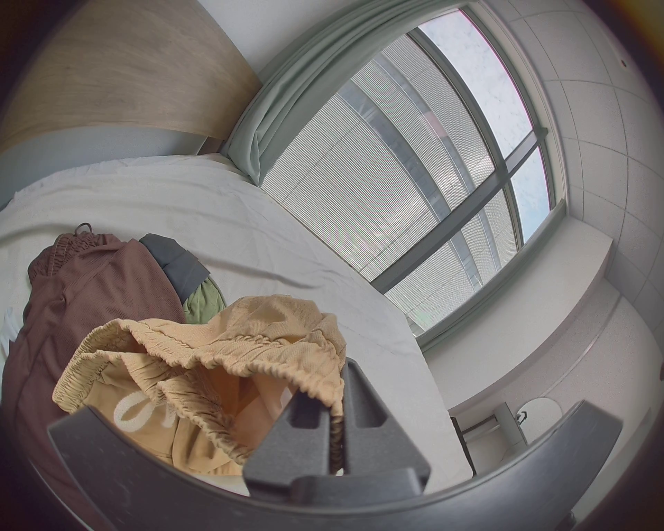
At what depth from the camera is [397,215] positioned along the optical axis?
130.3 cm

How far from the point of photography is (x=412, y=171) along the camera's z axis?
1131 mm

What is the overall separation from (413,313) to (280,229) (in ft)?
5.19

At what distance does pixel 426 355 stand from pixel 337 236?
171.4 cm

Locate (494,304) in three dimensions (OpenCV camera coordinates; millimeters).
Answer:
(1802, 421, 1517)

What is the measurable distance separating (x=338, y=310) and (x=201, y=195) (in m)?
0.66

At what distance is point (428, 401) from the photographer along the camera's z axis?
718mm

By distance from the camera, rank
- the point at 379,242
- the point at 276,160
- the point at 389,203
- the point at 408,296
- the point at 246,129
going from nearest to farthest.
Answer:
1. the point at 246,129
2. the point at 276,160
3. the point at 389,203
4. the point at 379,242
5. the point at 408,296

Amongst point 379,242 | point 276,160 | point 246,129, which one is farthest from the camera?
point 379,242

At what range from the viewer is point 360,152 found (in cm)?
103.1

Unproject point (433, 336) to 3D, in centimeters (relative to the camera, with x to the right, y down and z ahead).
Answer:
(114.0, 79.0, 175.1)

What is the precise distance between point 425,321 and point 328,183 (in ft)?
5.68

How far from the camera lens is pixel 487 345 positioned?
1.39 m

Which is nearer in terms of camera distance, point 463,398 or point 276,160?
point 276,160

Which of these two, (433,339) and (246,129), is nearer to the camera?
(246,129)

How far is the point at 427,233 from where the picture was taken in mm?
1421

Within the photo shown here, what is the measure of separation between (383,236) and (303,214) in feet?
2.10

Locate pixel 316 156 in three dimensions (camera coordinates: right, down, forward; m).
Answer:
(-0.093, -0.690, 1.014)

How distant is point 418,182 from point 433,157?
0.761 feet

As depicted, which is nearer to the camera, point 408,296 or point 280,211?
point 280,211

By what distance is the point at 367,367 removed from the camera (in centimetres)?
57.8

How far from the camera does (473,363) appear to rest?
1.40 meters

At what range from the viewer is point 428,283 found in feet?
5.12
